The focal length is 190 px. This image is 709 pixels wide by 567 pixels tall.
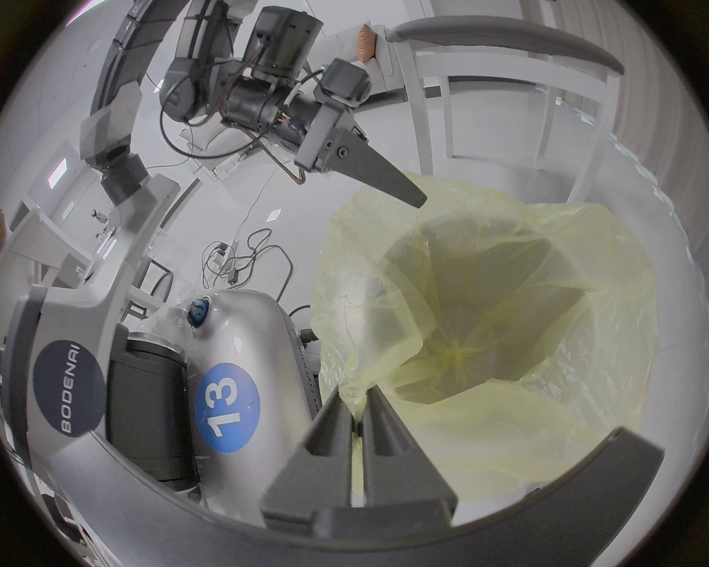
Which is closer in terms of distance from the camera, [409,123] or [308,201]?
[308,201]

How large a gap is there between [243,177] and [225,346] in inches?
72.92

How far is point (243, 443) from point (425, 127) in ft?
1.774

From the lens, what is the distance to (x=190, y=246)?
117.0 centimetres

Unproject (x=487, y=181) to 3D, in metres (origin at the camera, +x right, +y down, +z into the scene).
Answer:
(0.431, -0.331, 0.493)

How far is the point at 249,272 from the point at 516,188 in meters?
0.970

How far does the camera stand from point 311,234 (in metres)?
0.646

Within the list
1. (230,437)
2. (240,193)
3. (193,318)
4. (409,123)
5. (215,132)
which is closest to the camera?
(230,437)

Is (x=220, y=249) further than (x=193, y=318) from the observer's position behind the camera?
Yes

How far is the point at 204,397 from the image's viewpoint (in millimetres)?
168

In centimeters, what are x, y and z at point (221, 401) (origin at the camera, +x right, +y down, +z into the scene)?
(-14.6, 12.8, 16.3)

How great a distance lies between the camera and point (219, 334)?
208 mm

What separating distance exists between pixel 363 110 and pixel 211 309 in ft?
6.122

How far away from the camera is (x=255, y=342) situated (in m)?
0.203

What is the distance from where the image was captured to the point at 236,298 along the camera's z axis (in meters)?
0.250

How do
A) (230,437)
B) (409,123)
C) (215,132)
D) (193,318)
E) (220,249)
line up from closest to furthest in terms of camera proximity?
(230,437) → (193,318) → (220,249) → (409,123) → (215,132)

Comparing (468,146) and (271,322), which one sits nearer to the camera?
(271,322)

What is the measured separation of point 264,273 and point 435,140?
3.048 feet

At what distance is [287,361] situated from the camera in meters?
0.199

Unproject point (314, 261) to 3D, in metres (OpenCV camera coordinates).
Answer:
(-0.122, -0.071, 0.589)

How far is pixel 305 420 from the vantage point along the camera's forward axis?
16.4 cm

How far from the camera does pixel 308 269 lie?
1.858ft

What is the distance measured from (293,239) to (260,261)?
0.513 feet
